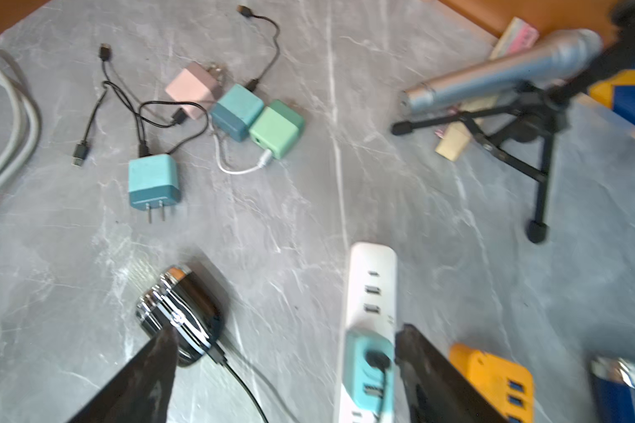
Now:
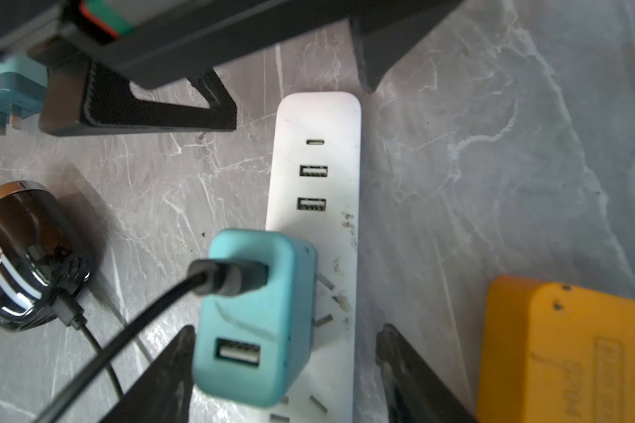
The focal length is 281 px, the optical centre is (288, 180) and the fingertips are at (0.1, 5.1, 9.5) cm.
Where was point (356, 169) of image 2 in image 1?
[394, 291]
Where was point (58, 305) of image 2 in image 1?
[213, 350]
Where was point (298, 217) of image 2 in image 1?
[365, 315]
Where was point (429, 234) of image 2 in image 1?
[422, 318]
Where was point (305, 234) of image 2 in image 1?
[370, 326]
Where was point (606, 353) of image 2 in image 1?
[496, 382]
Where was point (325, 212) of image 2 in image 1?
[379, 314]
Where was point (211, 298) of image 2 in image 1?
[360, 366]
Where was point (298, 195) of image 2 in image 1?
[365, 303]
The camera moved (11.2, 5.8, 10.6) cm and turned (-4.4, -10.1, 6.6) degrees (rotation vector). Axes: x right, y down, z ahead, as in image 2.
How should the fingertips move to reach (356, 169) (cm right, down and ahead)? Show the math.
Same point in image 1: (394, 291)
Lens distortion: small
Without the rotation = (394, 291) rotated by (4.4, 10.1, -6.6) degrees = (463, 259)
Parallax in x = 463 - 356 = 107 px
Pixels from centre = 463 - 288 = 175 px
Depth = (focal length · move right - pixels from centre · move ahead) / parallax = (281 · 11.2 - 175 · 10.6) / 107 = (3147.2 - 1855) / 107 = 1292.2 / 107 = 12.1 cm
Right of the camera = (x - centre x) · depth / focal length = (356 - 288) · 12.1 / 281 = 2.9 cm
Down from the camera = (y - centre y) · depth / focal length = (169 - 180) · 12.1 / 281 = -0.5 cm
Offset = (right, down, depth) - fingertips = (2.9, -0.5, 12.1) - (0.1, 5.1, 9.5) = (2.8, -5.6, 2.6) cm
Is that point where the fingertips would close? no
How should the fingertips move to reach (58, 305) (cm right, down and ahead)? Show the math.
Same point in image 1: (213, 350)
Lens distortion: small
Without the rotation = (213, 350) rotated by (4.4, 10.1, -6.6) degrees = (283, 322)
Parallax in x = 283 - 58 = 225 px
Pixels from centre = 283 - 288 = -5 px
Depth = (focal length · move right - pixels from centre · move ahead) / parallax = (281 · 11.2 - (-5) · 10.6) / 225 = (3147.2 - (-53)) / 225 = 3200.2 / 225 = 14.2 cm
Right of the camera ≈ -11.6 cm
Down from the camera ≈ 5.9 cm
Offset = (right, down, depth) - fingertips = (-11.6, 5.9, 14.2) - (0.1, 5.1, 9.5) = (-11.7, 0.8, 4.7) cm
Is that point where the fingertips would close? no
